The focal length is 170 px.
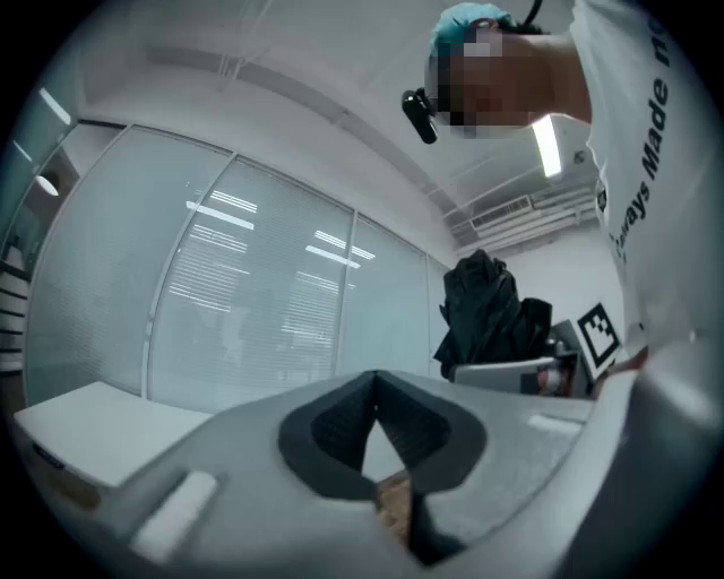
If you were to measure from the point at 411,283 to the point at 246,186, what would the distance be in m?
2.034

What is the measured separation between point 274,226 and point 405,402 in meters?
1.495

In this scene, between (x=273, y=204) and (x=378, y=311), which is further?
(x=378, y=311)

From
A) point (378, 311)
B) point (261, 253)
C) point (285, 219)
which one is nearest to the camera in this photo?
point (261, 253)

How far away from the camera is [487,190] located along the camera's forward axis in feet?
8.370

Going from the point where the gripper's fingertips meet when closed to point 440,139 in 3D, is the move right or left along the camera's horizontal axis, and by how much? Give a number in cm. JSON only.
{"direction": "right", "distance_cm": 114.9}

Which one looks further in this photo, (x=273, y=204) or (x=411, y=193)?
(x=411, y=193)

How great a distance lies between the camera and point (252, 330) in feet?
3.353

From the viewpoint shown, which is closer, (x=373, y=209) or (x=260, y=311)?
(x=260, y=311)

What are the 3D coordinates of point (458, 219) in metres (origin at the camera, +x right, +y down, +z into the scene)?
(2.108, -1.524, 3.359)

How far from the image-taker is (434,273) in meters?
2.554

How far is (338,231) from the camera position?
1619 millimetres

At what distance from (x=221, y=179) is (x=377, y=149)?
2333mm

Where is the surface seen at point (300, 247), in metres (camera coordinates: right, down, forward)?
(-0.527, -0.345, 1.352)

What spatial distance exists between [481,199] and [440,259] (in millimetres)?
1596

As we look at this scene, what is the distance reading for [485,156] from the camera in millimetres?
1985

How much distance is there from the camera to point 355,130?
2051 mm

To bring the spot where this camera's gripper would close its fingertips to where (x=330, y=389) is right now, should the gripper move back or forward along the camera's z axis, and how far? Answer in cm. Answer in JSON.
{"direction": "back", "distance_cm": 2.9}

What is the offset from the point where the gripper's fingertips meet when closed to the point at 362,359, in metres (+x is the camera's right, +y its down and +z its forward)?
(-0.018, 0.583, 1.358)

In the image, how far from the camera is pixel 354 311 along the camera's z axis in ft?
5.024

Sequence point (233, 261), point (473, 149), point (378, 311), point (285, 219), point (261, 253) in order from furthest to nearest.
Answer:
point (473, 149), point (378, 311), point (285, 219), point (261, 253), point (233, 261)

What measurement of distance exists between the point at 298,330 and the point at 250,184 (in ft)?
4.246

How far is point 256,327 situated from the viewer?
104.0cm

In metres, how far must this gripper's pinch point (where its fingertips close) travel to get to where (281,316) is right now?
1.219

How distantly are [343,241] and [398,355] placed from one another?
4.320 feet

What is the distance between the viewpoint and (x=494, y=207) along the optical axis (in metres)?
2.721

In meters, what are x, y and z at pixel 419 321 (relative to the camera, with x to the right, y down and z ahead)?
(0.695, 0.419, 2.064)
